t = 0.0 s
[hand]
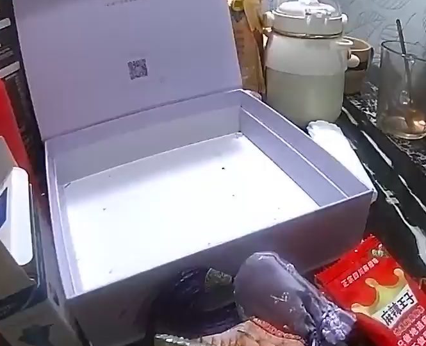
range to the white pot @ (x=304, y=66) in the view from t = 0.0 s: 41.5 centimeters.
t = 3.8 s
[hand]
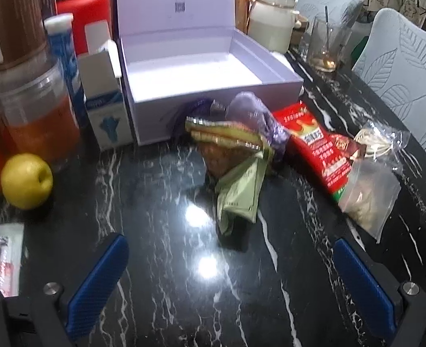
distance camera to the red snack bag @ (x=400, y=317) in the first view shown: 20.7 centimeters.
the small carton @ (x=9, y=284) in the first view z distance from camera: 18.7 centimeters.
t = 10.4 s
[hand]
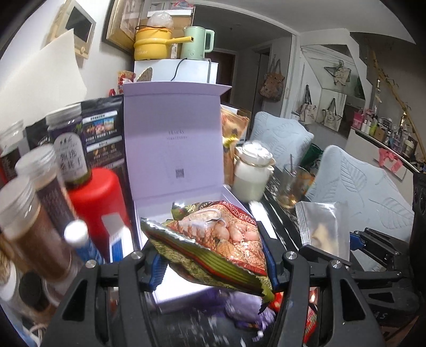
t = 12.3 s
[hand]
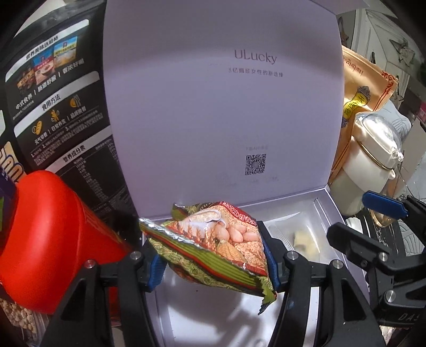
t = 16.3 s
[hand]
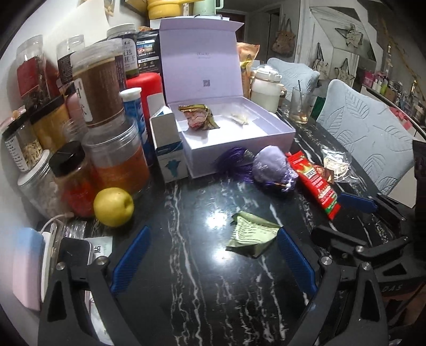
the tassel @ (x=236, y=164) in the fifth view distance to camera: 27.1 centimeters.
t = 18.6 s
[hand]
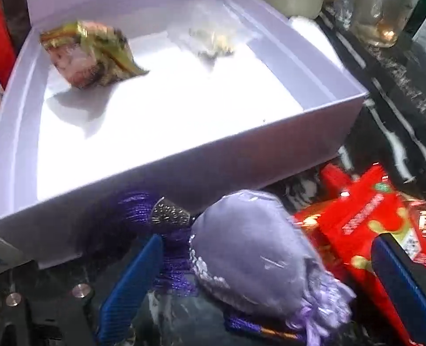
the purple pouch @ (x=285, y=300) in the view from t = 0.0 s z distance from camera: 19.8 centimeters.
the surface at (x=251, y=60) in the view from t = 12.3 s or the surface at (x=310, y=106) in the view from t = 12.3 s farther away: The surface at (x=310, y=106) in the view from t = 12.3 s.
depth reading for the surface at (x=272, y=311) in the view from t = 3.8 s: 17.1 centimeters.
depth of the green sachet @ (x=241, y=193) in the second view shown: 18.4 centimeters.
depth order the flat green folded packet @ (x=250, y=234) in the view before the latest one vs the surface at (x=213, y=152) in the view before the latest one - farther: The surface at (x=213, y=152) in the view before the latest one.
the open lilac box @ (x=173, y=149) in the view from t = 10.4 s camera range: 33.7 centimeters.
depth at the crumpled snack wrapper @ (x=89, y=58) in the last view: 18.5 centimeters.
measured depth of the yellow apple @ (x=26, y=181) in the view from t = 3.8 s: 17.8 centimeters.
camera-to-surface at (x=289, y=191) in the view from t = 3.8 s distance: 25.1 centimeters.
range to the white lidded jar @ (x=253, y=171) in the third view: 38.9 centimeters.
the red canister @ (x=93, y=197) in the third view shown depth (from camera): 18.4 centimeters.
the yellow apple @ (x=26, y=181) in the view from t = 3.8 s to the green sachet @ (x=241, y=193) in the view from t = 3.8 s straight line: 19.2 centimeters.
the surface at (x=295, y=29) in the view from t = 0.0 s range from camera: 40.3 centimeters.
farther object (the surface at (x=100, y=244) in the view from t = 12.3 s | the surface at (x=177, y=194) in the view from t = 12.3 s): The surface at (x=177, y=194) in the view from t = 12.3 s.
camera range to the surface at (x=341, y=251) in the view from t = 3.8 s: 9.7 centimeters.
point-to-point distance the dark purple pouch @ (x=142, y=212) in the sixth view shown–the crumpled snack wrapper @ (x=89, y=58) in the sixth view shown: 14.2 centimeters.
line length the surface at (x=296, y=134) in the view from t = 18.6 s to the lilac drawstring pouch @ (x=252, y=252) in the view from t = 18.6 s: 7.2 centimeters.
